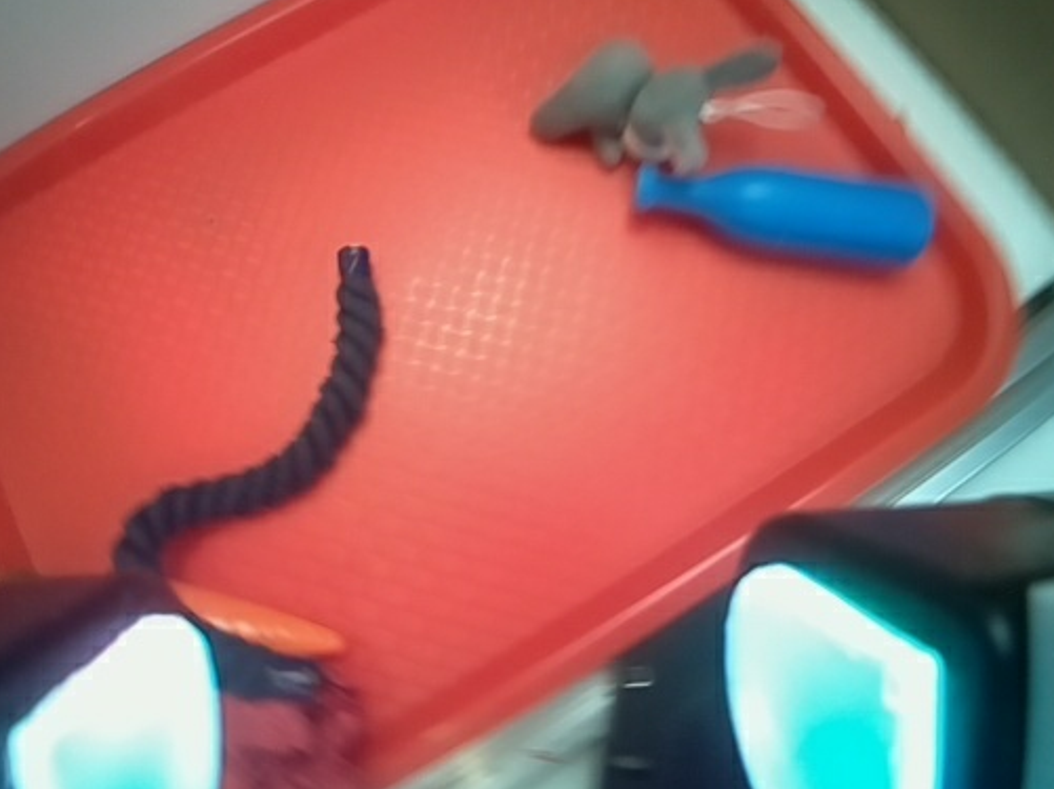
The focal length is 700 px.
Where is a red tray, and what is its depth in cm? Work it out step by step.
Location: (724, 432)
Opposite edges: (246, 14), (624, 644)
Size in pixels = sqrt((624 - 246)^2 + (644 - 14)^2) = 735 px
True size ≈ 29.8 cm
Distance from the camera = focal length * true size / size in pixels = 700 * 29.8 / 735 = 28.4 cm
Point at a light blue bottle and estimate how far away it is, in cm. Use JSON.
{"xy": [800, 215], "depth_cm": 25.4}
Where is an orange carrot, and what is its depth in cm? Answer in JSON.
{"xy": [261, 625], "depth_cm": 24.0}
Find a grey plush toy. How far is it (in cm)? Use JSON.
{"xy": [651, 102], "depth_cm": 25.4}
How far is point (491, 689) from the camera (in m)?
0.236
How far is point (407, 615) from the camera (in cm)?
25.3
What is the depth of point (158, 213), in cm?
29.3
